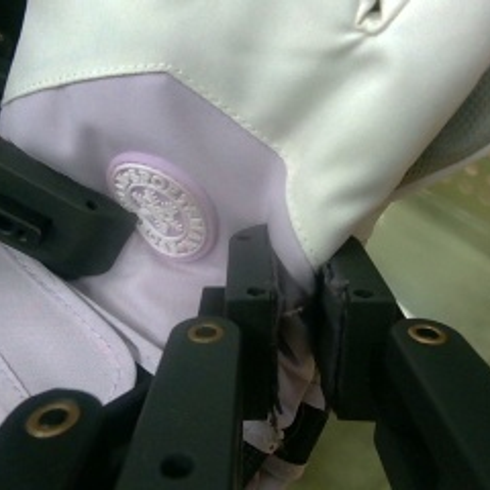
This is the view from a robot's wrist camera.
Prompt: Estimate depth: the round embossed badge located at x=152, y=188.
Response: Around 4.0 inches

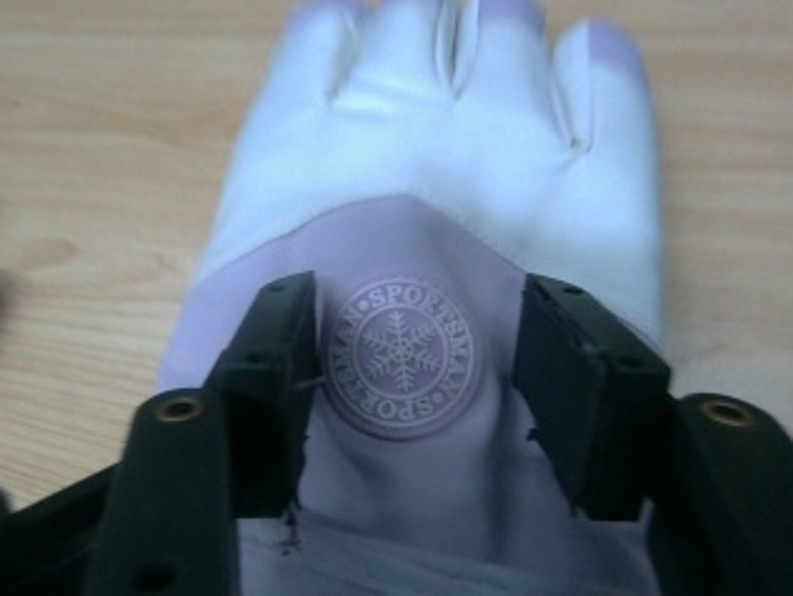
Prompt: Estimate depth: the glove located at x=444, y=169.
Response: Around 4.7 inches

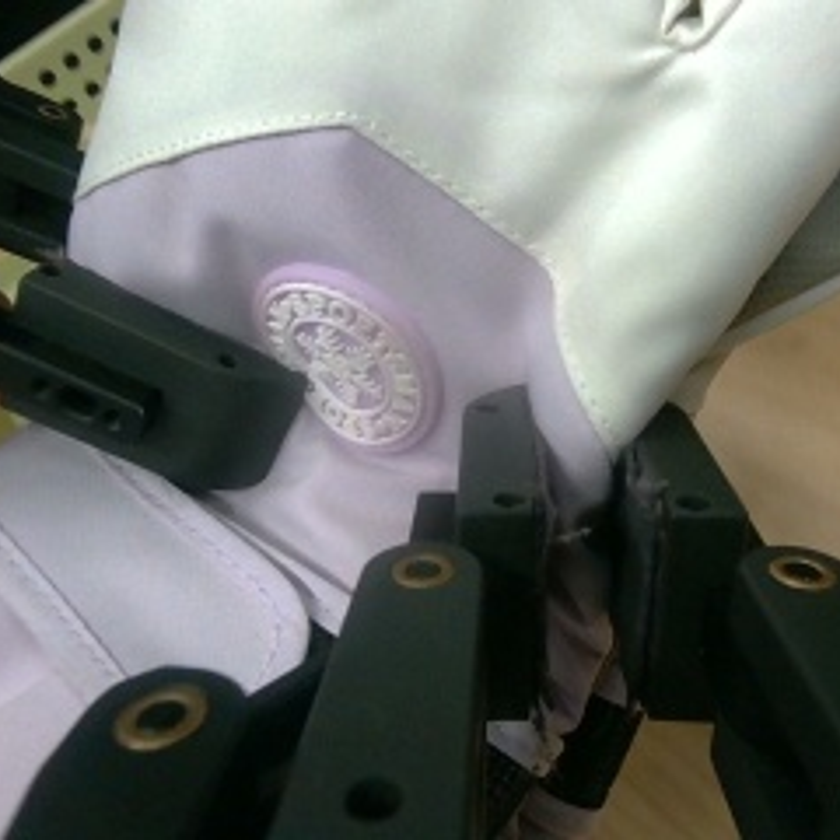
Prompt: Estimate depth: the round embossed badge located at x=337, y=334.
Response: Around 3.9 inches

